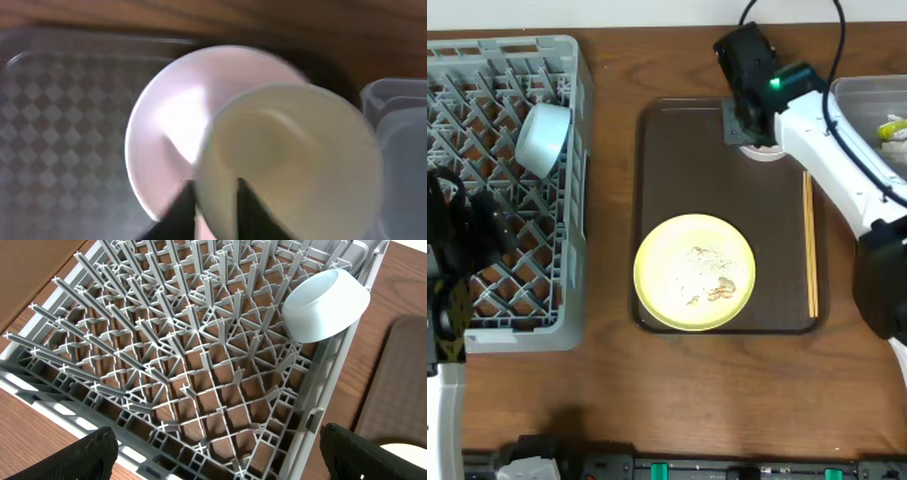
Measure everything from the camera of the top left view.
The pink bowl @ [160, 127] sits 16.3 centimeters from the camera.
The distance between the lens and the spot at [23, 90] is 17.5 centimeters.
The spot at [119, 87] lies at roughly 17.5 centimeters from the camera.
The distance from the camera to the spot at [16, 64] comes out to 17.5 centimeters.
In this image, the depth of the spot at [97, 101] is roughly 17.5 centimeters.
